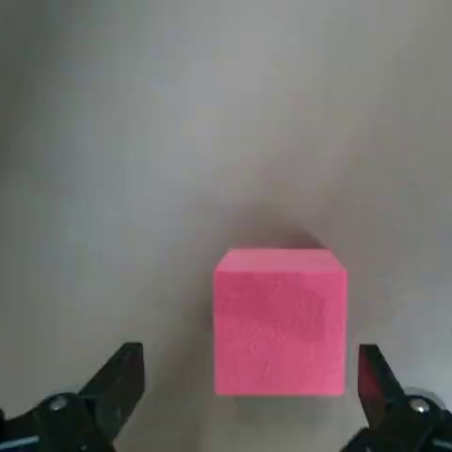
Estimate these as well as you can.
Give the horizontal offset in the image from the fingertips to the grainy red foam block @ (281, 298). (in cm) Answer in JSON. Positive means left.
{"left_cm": -1.2}

